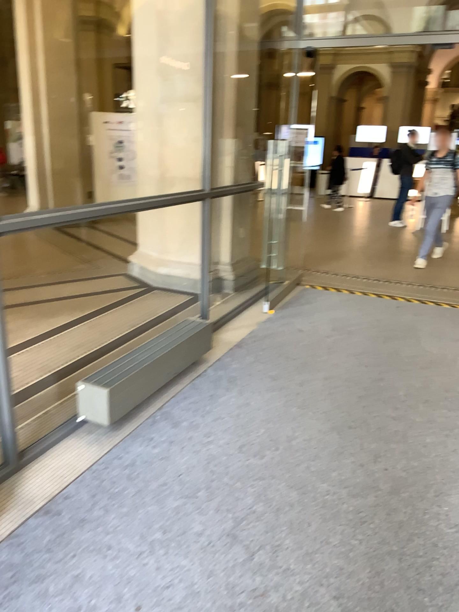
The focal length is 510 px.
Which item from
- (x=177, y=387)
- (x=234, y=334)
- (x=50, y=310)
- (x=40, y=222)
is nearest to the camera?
(x=40, y=222)

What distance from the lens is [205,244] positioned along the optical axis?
400 centimetres

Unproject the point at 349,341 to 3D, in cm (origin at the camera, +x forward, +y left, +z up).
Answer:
(413, -96, -30)

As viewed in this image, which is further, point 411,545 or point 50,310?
point 50,310

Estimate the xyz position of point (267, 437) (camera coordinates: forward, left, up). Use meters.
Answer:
(2.74, -0.20, -0.72)

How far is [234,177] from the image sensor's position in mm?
4723

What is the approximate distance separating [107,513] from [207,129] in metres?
2.70

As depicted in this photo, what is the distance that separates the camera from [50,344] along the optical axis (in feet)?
12.6

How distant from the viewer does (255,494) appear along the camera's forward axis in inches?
90.1

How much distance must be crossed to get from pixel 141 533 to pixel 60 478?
540 mm

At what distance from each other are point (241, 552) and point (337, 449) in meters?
0.88

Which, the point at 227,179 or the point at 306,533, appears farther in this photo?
the point at 227,179

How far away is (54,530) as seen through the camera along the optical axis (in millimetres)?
2047

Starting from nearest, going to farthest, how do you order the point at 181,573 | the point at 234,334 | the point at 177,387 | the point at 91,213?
the point at 181,573
the point at 91,213
the point at 177,387
the point at 234,334

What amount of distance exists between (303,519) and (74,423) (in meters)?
1.32

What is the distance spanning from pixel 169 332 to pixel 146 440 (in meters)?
0.87

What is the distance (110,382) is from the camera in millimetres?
2721

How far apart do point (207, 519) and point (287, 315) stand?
2750 mm

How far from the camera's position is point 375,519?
2.16 metres

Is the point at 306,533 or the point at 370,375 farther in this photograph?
the point at 370,375

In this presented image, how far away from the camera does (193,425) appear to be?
112 inches

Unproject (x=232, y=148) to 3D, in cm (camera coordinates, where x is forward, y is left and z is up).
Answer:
(461, -1, 141)

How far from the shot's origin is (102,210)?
2.66 metres
